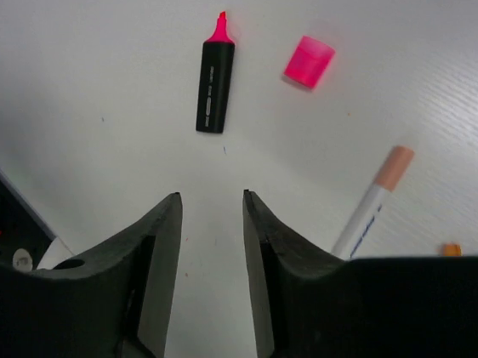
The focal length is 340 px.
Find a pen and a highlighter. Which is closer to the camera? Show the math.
Pen: pixel (370, 204), depth ≈ 22.6 cm
Highlighter: pixel (213, 86), depth ≈ 26.9 cm
Compare the depths: 22.6 < 26.9
Closer to the camera: pen
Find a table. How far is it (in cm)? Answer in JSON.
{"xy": [78, 27], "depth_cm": 34.7}
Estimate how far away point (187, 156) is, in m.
0.291
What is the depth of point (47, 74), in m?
0.364
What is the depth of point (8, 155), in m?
0.385
